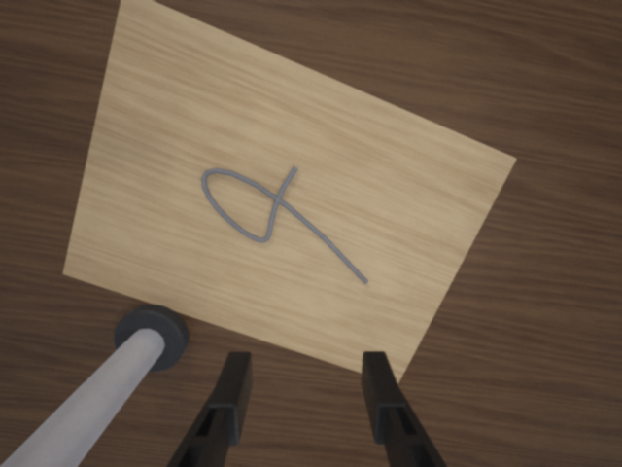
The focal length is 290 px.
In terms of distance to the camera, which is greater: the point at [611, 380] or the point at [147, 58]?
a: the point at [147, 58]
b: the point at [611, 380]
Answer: b: the point at [611, 380]
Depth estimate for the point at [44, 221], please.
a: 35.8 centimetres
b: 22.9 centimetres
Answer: a: 35.8 centimetres
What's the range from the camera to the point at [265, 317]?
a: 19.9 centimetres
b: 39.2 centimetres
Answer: b: 39.2 centimetres
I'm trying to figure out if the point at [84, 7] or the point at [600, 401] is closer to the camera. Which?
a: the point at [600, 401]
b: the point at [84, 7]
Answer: b: the point at [84, 7]
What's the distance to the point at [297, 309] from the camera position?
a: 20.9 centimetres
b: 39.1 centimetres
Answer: b: 39.1 centimetres
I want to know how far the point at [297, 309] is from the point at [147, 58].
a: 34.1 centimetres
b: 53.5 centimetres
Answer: a: 34.1 centimetres
